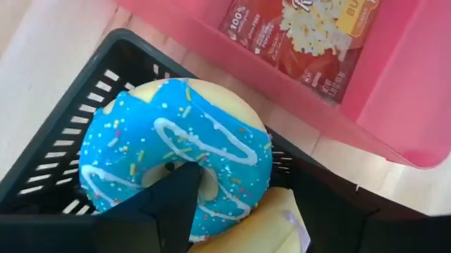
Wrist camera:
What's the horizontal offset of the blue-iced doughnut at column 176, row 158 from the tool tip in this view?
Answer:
30 mm to the left
